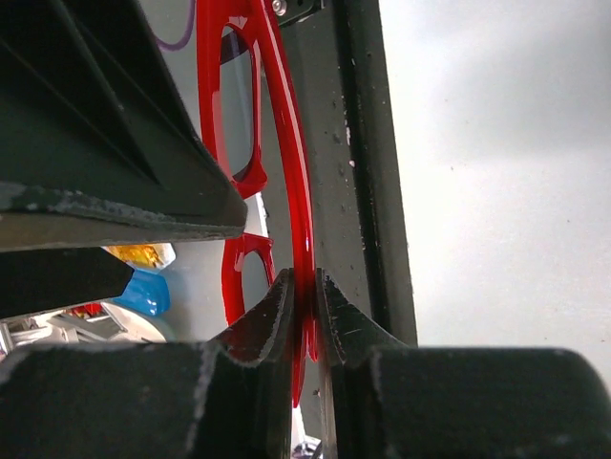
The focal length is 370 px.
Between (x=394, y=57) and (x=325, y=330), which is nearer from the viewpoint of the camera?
(x=325, y=330)

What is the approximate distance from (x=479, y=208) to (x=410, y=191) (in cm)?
5.6

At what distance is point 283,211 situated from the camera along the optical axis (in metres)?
0.399

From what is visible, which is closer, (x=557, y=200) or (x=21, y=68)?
(x=21, y=68)

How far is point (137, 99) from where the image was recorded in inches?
3.46

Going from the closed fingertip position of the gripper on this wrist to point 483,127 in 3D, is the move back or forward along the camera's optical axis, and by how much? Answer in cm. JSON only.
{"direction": "forward", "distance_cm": 11.1}

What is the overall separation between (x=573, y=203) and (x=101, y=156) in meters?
0.269

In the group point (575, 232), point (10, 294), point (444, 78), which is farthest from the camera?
point (444, 78)

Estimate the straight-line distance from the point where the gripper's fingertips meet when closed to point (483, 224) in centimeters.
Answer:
18.4

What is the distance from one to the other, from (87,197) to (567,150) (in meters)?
0.268

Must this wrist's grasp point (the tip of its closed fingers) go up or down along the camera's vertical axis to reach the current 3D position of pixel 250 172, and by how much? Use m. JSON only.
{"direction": "up", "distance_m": 0.040}

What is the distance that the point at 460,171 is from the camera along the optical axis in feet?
0.910

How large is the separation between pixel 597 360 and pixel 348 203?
0.218 metres

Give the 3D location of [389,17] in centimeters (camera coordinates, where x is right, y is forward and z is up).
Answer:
(6.0, 28.2, 16.3)

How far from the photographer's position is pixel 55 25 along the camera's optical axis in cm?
6.3

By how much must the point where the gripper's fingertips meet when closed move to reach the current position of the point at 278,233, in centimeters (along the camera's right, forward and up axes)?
(-3.4, 26.2, 1.5)

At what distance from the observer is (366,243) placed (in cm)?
34.7

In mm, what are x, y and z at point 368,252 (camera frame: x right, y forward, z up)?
(55, 348, -19)

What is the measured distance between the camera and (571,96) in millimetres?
227

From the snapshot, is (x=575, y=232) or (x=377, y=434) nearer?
(x=377, y=434)

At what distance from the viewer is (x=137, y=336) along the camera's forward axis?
2.171 feet

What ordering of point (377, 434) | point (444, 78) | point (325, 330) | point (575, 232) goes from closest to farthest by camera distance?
point (377, 434)
point (325, 330)
point (575, 232)
point (444, 78)

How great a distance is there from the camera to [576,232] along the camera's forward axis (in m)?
0.242

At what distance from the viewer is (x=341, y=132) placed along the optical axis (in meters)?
0.331

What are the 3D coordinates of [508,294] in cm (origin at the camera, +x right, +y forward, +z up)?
(14.9, 27.8, -4.6)

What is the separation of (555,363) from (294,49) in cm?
35.6
